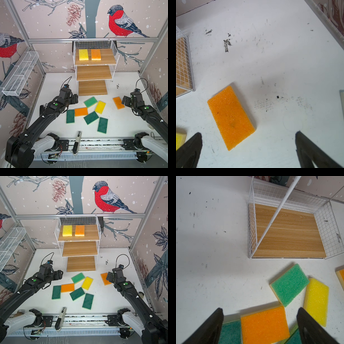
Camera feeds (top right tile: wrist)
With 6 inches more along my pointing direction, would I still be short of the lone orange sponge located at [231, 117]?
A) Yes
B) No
B) No
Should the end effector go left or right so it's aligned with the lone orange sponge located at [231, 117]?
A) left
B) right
A) left
